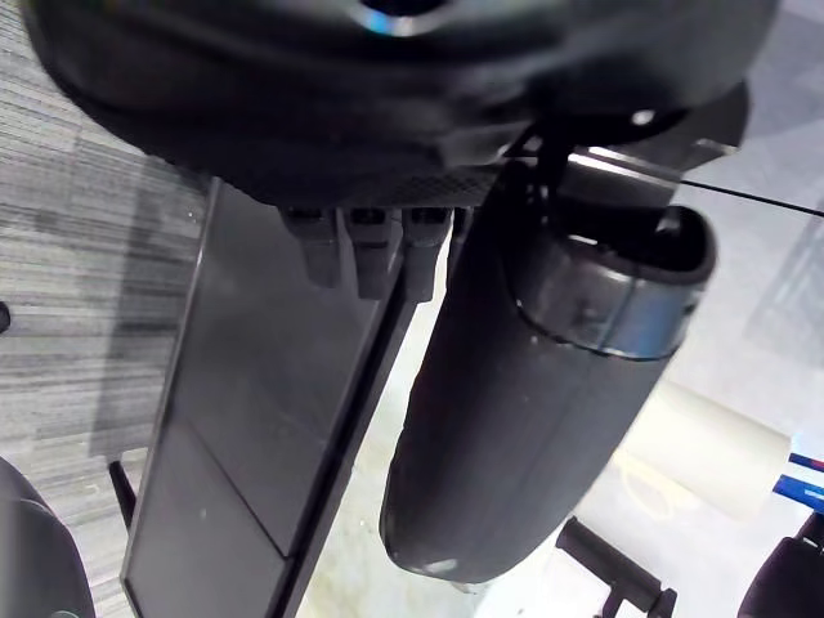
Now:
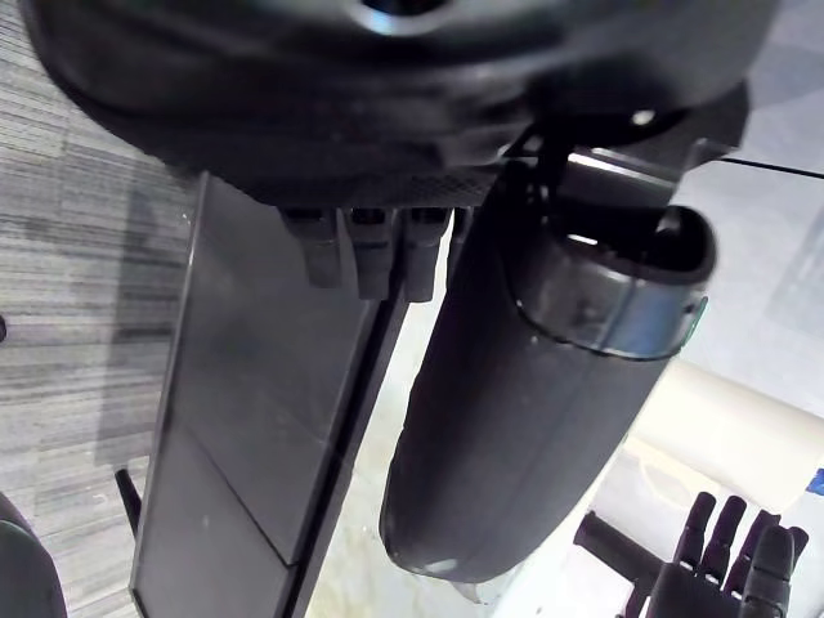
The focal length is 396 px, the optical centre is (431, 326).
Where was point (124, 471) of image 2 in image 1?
[117, 463]
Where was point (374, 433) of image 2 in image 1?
[374, 434]
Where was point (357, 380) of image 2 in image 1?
[360, 383]
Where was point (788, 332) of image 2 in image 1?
[764, 353]
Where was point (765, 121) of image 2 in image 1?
[750, 153]
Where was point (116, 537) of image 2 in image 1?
[107, 528]
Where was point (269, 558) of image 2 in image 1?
[266, 548]
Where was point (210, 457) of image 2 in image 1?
[210, 451]
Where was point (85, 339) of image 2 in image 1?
[87, 331]
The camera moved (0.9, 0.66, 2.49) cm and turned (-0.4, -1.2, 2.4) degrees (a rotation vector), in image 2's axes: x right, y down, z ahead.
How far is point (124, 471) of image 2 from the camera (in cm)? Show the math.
Same point in image 1: (117, 463)
Lens distortion: small
With the camera's turn undone = (117, 463) rotated by (0.4, 1.2, -2.4) degrees = (137, 470)
Shift in x = 137 - 124 = 13 px
Pixels from centre = 137 - 431 = -294 px
Depth = (focal length * move right - pixels from centre * move ahead) / shift = (396 * 0.9 - (-294) * 2.49) / 13 = (356.4 - (-732.06)) / 13 = 1088.46 / 13 = 83.7 cm
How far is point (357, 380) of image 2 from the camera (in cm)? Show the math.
Same point in image 1: (360, 383)
Lens distortion: small
With the camera's turn undone = (360, 383) rotated by (0.4, 1.2, -2.4) degrees = (371, 383)
Shift in x = 371 - 357 = 14 px
Pixels from centre = 371 - 431 = -60 px
Depth = (focal length * move right - pixels from centre * move ahead) / shift = (396 * 0.9 - (-60) * 2.49) / 14 = (356.4 - (-149.4)) / 14 = 505.8 / 14 = 36.1 cm
